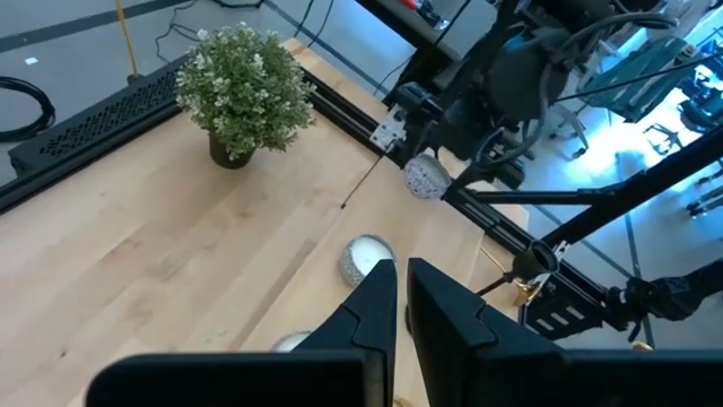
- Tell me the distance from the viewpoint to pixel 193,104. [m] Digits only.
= 0.461
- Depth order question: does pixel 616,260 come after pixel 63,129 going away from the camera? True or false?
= true
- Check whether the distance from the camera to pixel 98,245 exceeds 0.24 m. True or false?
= true
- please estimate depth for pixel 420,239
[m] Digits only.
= 0.496
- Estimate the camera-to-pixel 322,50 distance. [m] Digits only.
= 2.570
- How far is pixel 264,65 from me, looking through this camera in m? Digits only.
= 0.476
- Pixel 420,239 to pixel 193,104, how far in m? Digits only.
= 0.342
